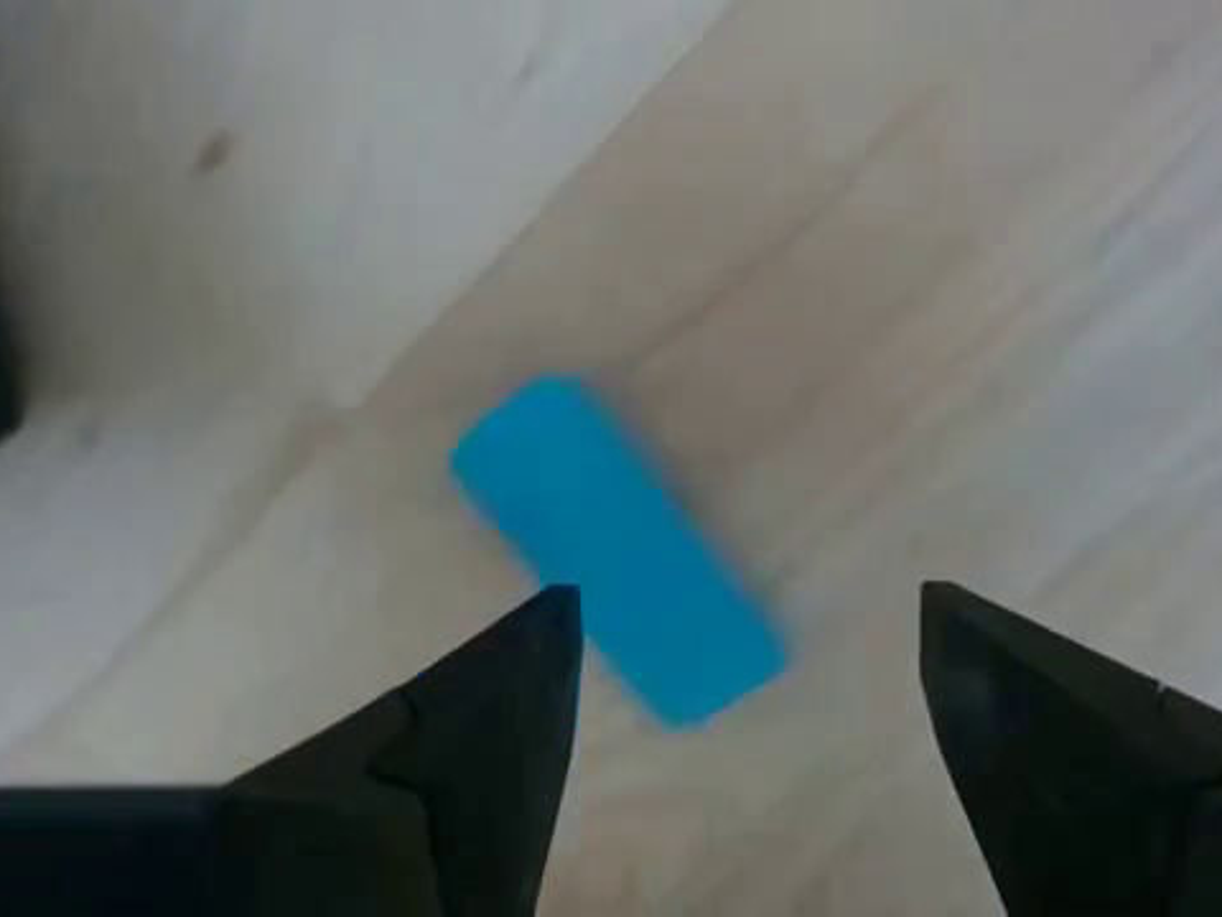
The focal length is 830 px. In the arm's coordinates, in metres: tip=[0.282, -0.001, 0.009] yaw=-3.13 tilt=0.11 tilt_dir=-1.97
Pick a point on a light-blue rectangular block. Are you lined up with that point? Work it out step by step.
Light-blue rectangular block: at (609, 551)
Going straight down, the gripper lands at: (741, 599)
Error right in the image ≈ -0.018 m
Error up in the image ≈ 0.007 m
Image right, in the arm's axes = (cos(yaw), sin(yaw)) = (cos(-3.13), sin(-3.13)) = (-1.000, -0.012)
Image up, in the arm's axes = (-sin(yaw), cos(yaw)) = (0.012, -1.000)
Move = error right * image right + error up * image up = -0.018 * (-1.000, -0.012) + 0.007 * (0.012, -1.000) = (0.018, -0.007) m
New position = tip + move = (0.282, -0.001) + (0.018, -0.007) = (0.300, -0.008) m
Distance to move = sqrt(0.018^2 + (-0.007)^2) = 0.019 m
Lined up (within 0.02 m)? 0.019 < 0.02, so yes
